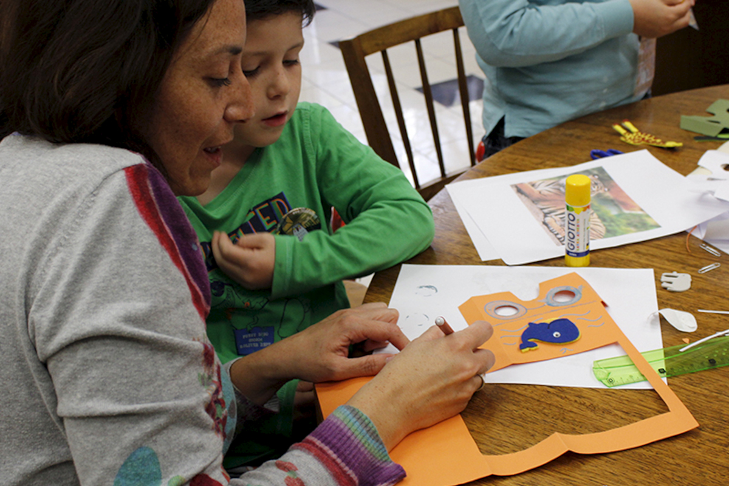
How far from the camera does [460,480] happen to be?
0.63 meters

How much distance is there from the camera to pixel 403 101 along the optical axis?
385 centimetres

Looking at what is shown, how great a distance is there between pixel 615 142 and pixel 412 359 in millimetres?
834

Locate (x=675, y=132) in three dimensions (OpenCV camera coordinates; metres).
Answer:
(0.66, -0.24, 1.33)

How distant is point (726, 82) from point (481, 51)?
1532mm

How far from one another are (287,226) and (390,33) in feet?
2.14

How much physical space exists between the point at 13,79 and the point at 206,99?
0.17m

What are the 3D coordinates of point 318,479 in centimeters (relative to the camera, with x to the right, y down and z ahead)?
(-5, 23, 62)

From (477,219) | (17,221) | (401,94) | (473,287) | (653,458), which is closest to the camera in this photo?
(17,221)

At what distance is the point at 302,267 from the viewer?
3.17 ft

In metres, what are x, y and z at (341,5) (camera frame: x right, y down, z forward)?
(-0.22, -2.28, 5.96)

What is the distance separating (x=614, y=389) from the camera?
0.73 m

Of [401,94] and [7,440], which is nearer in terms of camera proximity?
[7,440]

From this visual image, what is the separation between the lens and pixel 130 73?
555 millimetres

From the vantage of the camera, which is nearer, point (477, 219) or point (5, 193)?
point (5, 193)

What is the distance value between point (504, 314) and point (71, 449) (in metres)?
0.57

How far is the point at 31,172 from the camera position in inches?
21.1

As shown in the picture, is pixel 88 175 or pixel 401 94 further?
pixel 401 94

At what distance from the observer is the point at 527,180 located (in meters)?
1.21

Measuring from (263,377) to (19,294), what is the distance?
1.41 feet

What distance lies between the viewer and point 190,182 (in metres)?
0.75

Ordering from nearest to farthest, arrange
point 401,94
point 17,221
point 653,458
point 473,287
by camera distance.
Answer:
point 17,221 < point 653,458 < point 473,287 < point 401,94

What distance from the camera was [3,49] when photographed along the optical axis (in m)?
0.57
